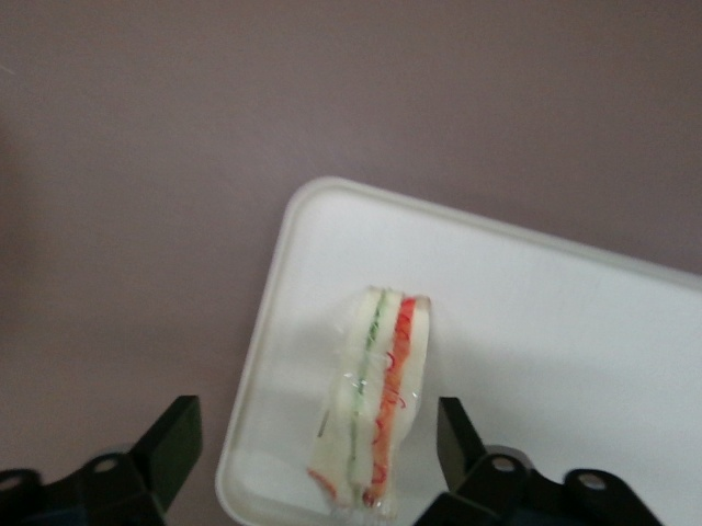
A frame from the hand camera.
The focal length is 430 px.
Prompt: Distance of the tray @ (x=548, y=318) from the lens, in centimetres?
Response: Around 31.5 cm

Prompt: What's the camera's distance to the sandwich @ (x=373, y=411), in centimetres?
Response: Around 25.0 cm

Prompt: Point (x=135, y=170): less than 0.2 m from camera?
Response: No

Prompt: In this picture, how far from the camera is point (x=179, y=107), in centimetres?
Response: Around 32.2 cm

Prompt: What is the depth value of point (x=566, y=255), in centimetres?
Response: Around 31.3 cm

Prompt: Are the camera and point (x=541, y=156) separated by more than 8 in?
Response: Yes

